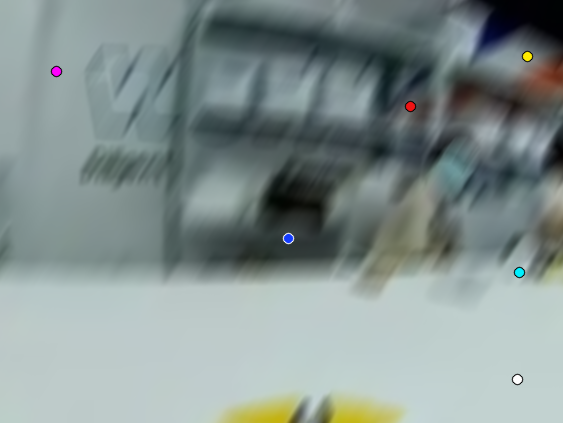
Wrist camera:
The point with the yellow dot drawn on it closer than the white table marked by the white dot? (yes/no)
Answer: No.
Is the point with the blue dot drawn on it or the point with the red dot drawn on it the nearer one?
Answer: The point with the blue dot drawn on it.
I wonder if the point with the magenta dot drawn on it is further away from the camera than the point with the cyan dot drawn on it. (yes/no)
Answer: Yes.
